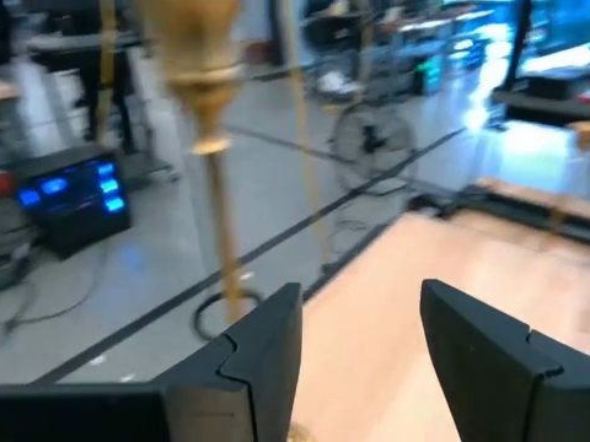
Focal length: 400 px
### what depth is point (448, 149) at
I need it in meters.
It's about 3.436 meters away.

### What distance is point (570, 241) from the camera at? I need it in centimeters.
I'd say 66.2 centimeters.

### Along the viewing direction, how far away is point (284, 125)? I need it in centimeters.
Roughly 407.7 centimeters.

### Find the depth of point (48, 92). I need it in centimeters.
271.6 centimeters.

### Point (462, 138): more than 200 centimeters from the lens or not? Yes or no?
Yes

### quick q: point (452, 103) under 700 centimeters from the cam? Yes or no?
Yes

